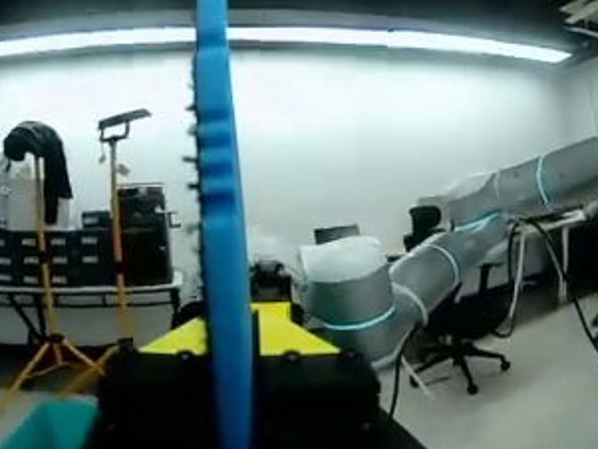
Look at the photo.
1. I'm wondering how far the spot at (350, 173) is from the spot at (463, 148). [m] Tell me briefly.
Best guess: 1.17 m.
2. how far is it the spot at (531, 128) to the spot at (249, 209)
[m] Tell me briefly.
~3.01 m
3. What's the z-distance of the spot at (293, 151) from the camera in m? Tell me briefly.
About 3.23 m from the camera.
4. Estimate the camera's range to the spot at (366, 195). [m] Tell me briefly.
About 3.35 m from the camera.
